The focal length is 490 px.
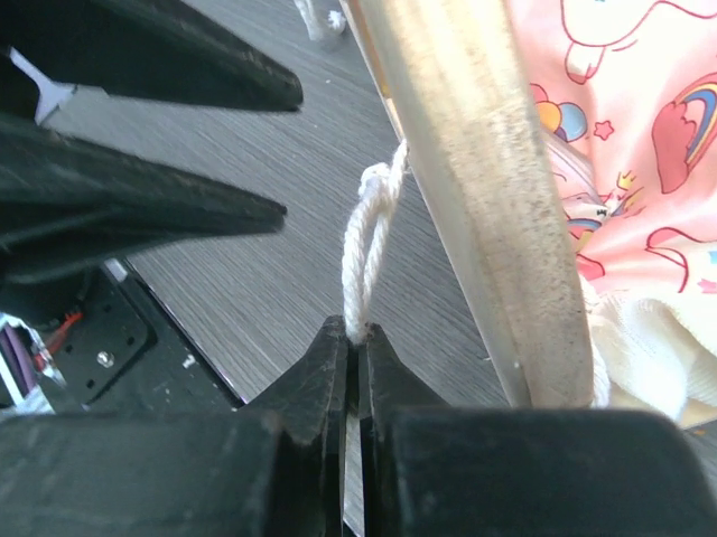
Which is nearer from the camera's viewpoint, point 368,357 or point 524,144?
point 524,144

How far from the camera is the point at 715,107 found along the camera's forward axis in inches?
4.51

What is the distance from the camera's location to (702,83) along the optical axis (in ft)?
0.396

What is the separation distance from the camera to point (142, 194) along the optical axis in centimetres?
10.3

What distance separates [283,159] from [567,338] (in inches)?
12.51

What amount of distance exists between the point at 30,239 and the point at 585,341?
0.136m

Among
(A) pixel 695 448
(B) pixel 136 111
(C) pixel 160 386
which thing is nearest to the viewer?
(A) pixel 695 448

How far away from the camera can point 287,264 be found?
1.087ft

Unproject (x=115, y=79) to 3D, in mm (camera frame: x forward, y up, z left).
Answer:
(133, 52, 66)

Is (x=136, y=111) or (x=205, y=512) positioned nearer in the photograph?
(x=205, y=512)

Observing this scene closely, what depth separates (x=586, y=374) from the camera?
0.093 meters

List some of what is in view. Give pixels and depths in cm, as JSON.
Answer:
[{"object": "cushion", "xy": [701, 144], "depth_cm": 11.6}]

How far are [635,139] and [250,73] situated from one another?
0.111m

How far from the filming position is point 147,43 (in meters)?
0.119

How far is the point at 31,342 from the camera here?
0.385m

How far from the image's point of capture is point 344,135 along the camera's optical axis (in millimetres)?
363

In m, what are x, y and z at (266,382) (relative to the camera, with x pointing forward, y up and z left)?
(0.300, -0.070, 0.057)

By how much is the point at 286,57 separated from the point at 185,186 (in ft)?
1.174
